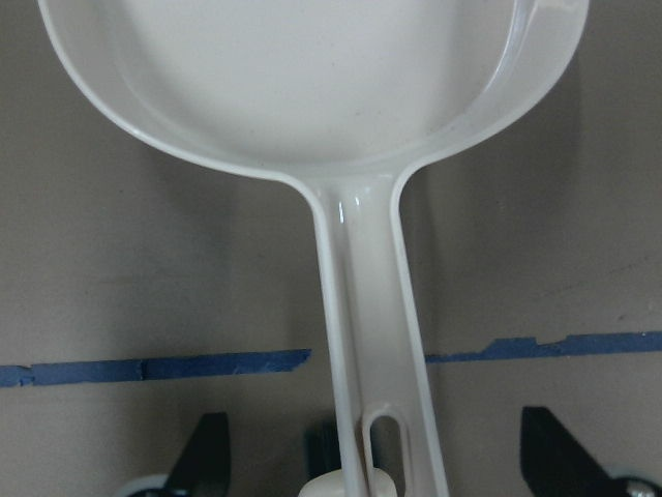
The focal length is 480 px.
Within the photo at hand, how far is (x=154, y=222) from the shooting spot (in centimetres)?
22.4

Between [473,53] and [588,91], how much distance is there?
6.2cm

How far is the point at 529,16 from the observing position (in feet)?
0.716

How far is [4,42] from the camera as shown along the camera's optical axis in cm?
22.0

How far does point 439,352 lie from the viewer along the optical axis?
23.3 cm

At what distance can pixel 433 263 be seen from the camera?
0.232m

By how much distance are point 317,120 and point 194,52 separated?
2.52 inches

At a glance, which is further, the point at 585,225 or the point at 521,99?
the point at 585,225

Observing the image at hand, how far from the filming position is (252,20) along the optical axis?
0.734 ft

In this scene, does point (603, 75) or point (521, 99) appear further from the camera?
point (603, 75)

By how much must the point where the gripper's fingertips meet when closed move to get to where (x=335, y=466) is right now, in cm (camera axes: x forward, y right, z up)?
(6.6, -1.2, -4.5)

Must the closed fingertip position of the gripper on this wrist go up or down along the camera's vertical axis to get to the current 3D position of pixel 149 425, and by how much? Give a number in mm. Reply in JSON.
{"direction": "down", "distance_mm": 24}

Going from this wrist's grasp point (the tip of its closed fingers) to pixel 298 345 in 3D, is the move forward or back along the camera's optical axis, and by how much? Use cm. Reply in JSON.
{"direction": "forward", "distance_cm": 6.8}

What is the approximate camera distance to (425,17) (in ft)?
0.753

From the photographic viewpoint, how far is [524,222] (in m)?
0.236

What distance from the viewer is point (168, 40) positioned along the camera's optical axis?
0.221m

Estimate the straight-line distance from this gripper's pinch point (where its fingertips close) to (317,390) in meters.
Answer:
0.072

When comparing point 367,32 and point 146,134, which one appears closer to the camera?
point 146,134

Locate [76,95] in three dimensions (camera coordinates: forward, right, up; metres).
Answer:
(0.223, -0.120, 0.072)

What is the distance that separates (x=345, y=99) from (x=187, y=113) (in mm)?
74

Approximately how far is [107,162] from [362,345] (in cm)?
15.2

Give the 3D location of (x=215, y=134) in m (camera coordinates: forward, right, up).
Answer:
(0.223, -0.055, 0.054)

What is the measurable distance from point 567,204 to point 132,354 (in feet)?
0.726

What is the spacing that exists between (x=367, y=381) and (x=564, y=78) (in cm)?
18.4

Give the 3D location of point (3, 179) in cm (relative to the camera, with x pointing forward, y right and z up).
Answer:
(22.0, -15.2, 3.3)
